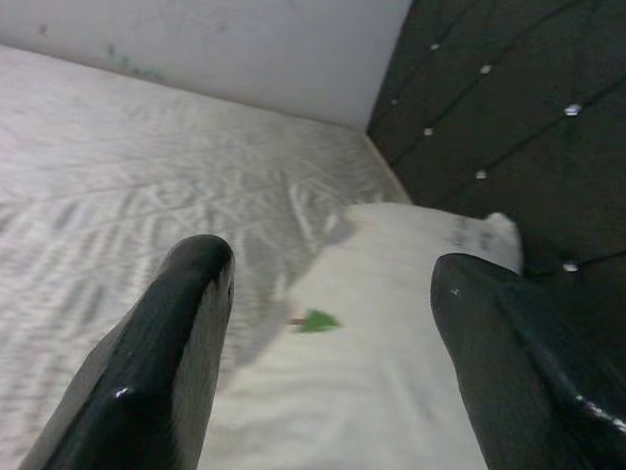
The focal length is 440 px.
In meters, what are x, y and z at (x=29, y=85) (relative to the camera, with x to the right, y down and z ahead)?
(-0.653, -0.343, 0.992)

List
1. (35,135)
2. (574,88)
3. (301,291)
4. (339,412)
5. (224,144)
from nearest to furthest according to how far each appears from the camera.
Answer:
1. (339,412)
2. (301,291)
3. (574,88)
4. (35,135)
5. (224,144)

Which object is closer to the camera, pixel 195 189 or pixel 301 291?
pixel 301 291

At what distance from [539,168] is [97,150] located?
0.805 metres

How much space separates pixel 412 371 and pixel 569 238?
417 millimetres

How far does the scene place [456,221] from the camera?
0.660m

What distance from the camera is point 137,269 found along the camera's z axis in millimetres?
597

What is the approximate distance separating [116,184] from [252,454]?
0.561 metres

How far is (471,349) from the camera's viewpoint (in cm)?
8.7

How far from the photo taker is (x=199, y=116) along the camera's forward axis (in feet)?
3.708

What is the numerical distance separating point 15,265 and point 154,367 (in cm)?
59.6

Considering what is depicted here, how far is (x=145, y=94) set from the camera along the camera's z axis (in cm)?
115.4

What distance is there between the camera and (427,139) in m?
1.075

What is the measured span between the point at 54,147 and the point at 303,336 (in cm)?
65.1

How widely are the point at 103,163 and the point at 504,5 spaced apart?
847 mm

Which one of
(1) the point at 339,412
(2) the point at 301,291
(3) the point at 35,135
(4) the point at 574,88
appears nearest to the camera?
(1) the point at 339,412

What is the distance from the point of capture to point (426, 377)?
0.381 metres

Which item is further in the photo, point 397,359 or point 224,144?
point 224,144

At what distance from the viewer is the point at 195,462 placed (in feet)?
0.247

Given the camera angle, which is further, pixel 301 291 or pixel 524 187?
pixel 524 187

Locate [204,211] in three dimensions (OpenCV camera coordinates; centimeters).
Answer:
(-19.0, -4.1, 76.9)

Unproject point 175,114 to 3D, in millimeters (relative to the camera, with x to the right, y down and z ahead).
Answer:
(-348, -304, 1097)

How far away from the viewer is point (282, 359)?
1.406 feet
